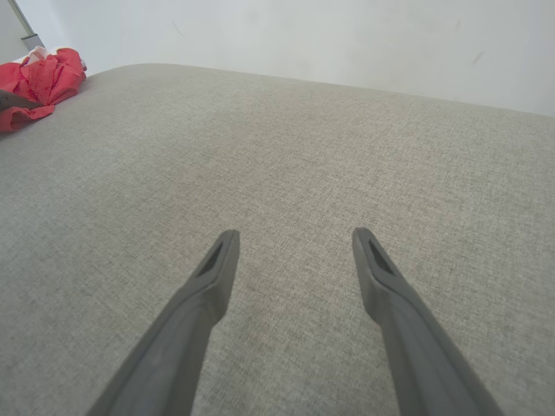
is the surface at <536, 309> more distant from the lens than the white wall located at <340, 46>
No

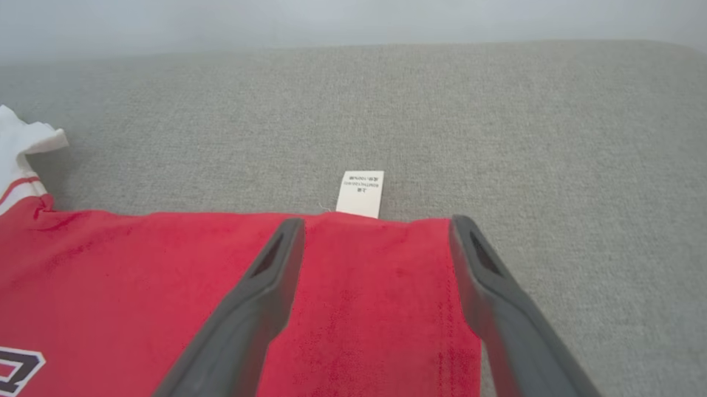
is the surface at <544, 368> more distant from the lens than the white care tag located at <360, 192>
No

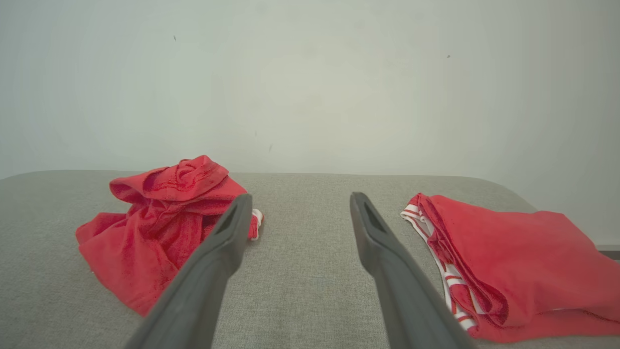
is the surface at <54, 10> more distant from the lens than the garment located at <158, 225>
Yes

